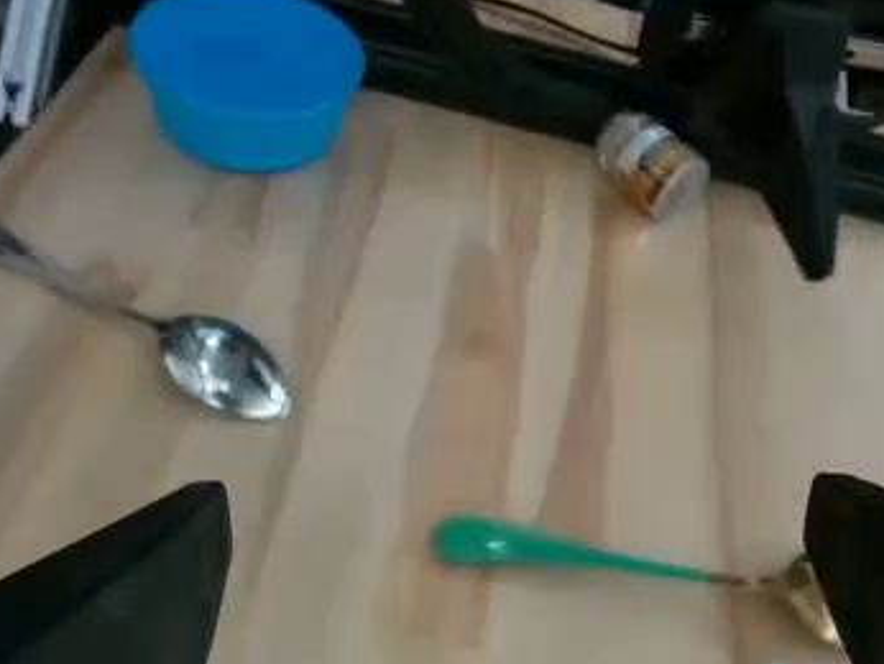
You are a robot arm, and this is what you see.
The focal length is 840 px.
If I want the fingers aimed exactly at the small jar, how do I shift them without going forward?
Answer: Right: 9.5cm / up: 0.6cm
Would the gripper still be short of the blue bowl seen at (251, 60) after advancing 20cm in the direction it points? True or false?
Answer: True
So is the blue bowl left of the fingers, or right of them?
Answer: Left
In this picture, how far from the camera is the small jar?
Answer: Roughly 45.9cm
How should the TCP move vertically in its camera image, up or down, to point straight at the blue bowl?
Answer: Up
